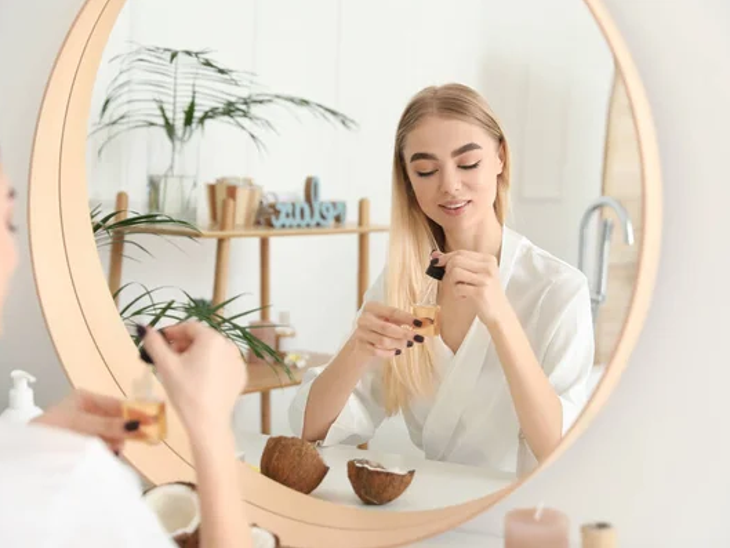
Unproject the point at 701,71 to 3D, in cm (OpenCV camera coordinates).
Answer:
(24, -14, 64)

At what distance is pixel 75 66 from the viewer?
95cm

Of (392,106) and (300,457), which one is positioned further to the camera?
(392,106)

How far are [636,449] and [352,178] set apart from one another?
78cm

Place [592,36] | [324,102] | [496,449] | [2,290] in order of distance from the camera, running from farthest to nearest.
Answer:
[324,102]
[592,36]
[496,449]
[2,290]

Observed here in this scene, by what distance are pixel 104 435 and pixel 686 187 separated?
0.46 metres

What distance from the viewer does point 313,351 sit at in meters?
1.28

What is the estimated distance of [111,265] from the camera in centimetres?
121

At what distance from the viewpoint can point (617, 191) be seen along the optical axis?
107cm

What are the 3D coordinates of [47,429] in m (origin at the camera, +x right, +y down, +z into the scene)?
(-0.17, 0.08, 0.50)

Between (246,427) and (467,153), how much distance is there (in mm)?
462

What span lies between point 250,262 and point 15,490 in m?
1.01

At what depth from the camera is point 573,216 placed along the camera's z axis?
1.13 metres

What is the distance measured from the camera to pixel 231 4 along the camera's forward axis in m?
1.41

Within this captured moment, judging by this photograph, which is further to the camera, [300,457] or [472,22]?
[472,22]

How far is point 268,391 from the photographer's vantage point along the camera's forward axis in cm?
124

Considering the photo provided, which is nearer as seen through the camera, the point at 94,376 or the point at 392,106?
the point at 94,376

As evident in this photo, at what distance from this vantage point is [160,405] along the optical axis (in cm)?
69

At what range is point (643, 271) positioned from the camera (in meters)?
0.66

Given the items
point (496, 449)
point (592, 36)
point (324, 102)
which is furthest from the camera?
point (324, 102)

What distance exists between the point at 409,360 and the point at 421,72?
399 mm

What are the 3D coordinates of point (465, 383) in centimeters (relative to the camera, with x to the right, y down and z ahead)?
(11, 12, 99)
